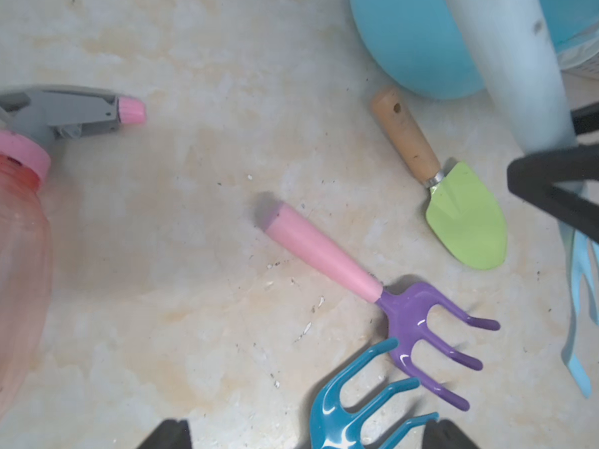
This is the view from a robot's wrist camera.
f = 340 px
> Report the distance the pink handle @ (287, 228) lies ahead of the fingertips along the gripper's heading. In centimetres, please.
14.6 centimeters
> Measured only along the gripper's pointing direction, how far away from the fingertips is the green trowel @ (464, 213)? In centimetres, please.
21.9 centimeters
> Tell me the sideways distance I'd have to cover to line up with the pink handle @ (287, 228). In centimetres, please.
left: 0.6 centimeters
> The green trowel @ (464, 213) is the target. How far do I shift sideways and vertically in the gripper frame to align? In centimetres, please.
right: 15.1 centimeters; down: 3.1 centimeters
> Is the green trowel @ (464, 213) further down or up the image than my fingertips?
up
